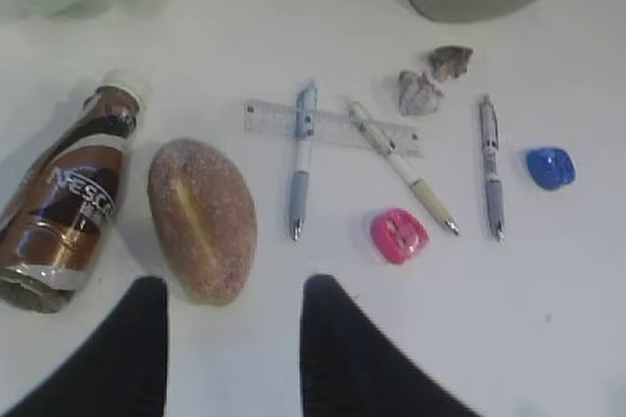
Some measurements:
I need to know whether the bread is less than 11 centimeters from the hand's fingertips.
No
